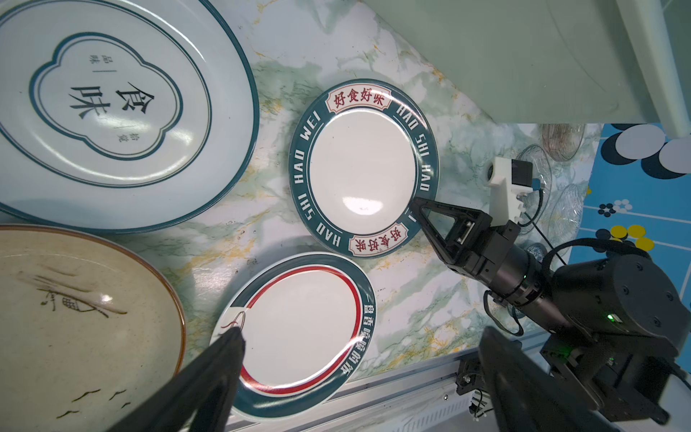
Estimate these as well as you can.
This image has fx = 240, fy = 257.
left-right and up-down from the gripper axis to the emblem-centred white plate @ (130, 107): left: 16.8 centimeters / up: 6.7 centimeters
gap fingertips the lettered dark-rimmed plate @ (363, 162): 21.1 centimeters
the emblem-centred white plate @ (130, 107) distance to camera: 17.9 centimeters
